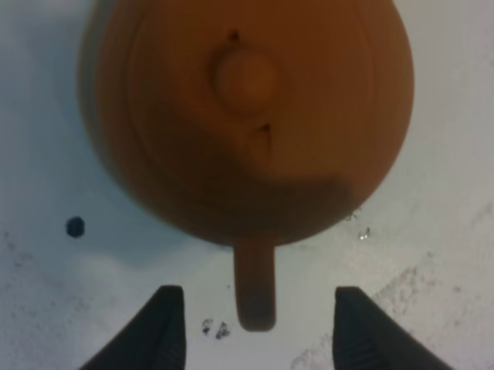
Question: For the tool to point directly at the round reddish-brown clay teapot, does it move up or down in the camera picture?
Answer: Should be up.

Question: How far does the round reddish-brown clay teapot lie from the point of view of this shot?
Answer: About 10.3 centimeters from the camera.

